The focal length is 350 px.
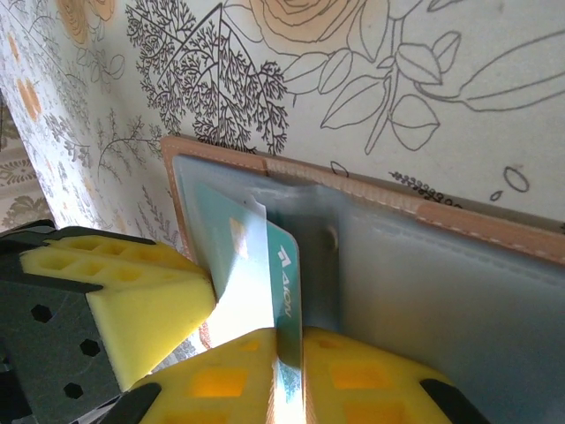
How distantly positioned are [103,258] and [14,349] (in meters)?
0.036

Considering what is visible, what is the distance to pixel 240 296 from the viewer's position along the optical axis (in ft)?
0.372

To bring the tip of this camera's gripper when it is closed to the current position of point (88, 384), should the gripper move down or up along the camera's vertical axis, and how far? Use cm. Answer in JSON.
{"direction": "down", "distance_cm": 1.9}

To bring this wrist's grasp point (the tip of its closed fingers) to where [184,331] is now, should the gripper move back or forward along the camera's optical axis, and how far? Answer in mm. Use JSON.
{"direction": "forward", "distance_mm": 27}

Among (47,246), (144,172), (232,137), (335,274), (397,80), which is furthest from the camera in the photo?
(144,172)

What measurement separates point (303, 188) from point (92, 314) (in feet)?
0.245

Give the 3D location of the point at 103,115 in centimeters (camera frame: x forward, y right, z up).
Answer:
(18.0, -9.5, 5.1)

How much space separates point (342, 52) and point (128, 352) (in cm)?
10.5

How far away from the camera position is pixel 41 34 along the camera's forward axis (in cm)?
20.8

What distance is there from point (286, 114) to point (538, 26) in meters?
0.051

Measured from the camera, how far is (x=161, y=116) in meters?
0.132

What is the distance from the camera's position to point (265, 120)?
90 mm

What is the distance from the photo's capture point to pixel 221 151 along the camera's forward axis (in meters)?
0.107

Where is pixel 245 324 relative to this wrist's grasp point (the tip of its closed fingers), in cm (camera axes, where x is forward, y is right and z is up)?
(2.4, -1.5, -0.3)

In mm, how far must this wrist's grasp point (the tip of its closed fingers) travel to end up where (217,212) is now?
44

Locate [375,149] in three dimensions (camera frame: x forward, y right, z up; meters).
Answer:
(0.070, 0.018, 0.012)

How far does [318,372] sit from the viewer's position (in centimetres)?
6.7

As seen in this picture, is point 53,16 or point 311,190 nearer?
point 311,190

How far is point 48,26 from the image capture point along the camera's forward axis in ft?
0.633

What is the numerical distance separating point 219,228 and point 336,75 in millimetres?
61

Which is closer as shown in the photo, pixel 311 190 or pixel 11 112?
pixel 311 190

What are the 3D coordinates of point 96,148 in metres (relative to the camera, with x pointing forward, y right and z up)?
(0.211, -0.116, 0.039)

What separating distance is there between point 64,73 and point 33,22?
0.142 ft

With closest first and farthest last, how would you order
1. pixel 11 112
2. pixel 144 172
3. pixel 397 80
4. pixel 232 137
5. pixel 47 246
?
pixel 397 80 < pixel 232 137 < pixel 47 246 < pixel 144 172 < pixel 11 112

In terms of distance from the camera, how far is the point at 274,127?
89mm

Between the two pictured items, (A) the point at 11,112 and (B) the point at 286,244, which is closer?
(B) the point at 286,244

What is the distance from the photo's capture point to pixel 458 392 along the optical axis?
2.31 inches
